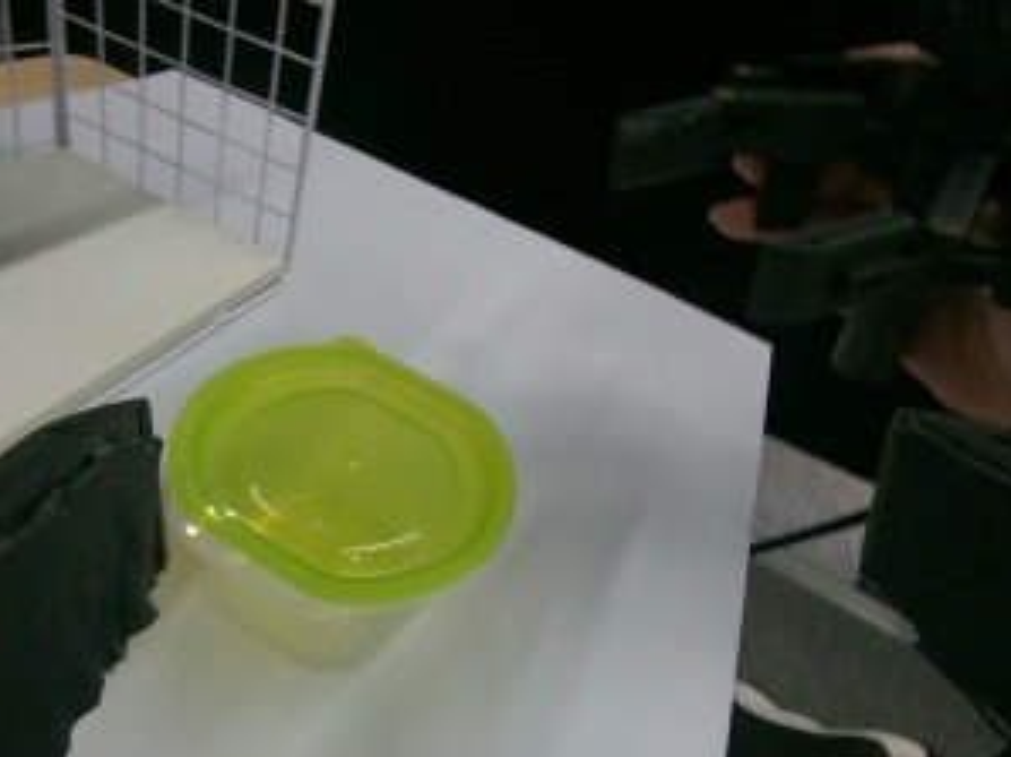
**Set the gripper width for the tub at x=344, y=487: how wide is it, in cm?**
around 10.6 centimetres

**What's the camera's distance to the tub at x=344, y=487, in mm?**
around 224 millimetres

